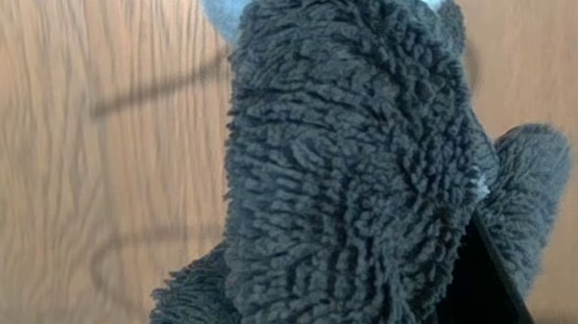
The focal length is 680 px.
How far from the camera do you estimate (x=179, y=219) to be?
1.763 feet

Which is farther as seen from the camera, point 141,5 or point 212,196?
point 212,196

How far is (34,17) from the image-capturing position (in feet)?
1.568

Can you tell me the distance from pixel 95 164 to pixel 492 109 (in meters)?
0.300

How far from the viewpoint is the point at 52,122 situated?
19.94 inches

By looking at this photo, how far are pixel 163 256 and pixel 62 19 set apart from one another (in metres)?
0.198

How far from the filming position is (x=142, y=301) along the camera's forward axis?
56.3cm

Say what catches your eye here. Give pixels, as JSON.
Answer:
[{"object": "small fluffy cloth", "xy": [345, 201]}]

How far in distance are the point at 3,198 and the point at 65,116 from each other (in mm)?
86

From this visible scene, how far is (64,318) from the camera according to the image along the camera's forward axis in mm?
570

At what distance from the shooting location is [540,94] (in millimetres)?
497

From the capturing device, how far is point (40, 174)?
0.522 metres

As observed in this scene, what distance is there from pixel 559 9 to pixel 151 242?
0.351 m

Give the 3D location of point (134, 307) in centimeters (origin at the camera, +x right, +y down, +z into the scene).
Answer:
(-12.8, 12.2, 56.6)

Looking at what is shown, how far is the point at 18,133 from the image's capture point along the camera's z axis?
510 mm

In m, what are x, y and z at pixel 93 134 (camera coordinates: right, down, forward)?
(-0.145, -0.020, 0.511)

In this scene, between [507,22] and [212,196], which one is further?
[212,196]
